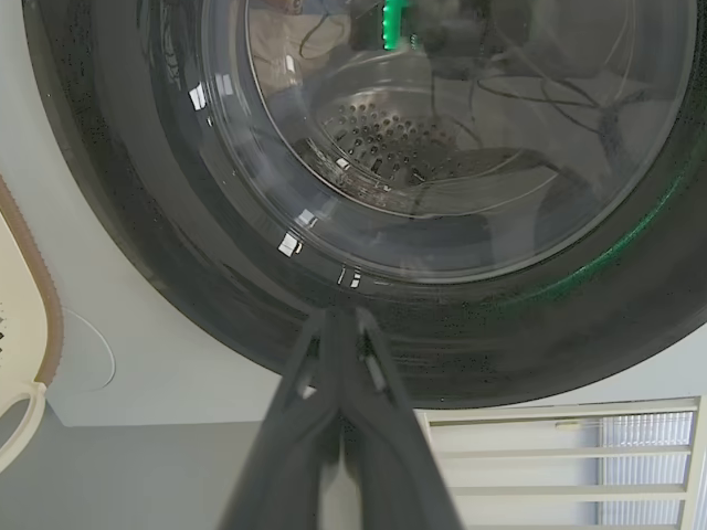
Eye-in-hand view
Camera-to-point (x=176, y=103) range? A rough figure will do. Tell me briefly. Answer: Estimated at 32 cm.
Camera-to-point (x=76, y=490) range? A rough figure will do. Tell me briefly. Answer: Estimated at 60 cm.
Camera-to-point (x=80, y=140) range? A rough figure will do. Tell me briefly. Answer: Estimated at 32 cm.
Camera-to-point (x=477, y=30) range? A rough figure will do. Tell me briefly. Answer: Estimated at 31 cm.
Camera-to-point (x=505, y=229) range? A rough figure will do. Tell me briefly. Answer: Estimated at 36 cm.
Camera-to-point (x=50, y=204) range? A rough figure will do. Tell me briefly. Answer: Estimated at 41 cm.
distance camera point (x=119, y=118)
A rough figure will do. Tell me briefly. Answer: Depth: 32 cm.
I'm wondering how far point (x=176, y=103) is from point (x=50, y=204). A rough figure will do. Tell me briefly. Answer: It's about 16 cm.
